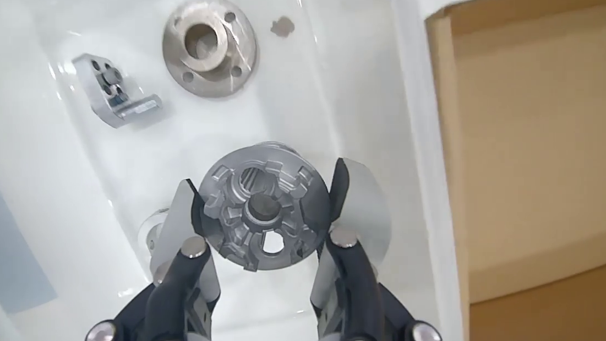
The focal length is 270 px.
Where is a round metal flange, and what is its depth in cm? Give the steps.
Location: (209, 47)
Opposite edges: (163, 46), (256, 46)
Apparent span = 256 - 163 = 93 px
True span ≈ 5.8 cm
Depth = focal length · true span / apparent span = 270 · 5.8 / 93 = 16.8 cm
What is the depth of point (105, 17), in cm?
16.4
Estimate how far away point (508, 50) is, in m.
0.16
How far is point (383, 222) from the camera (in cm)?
9.5
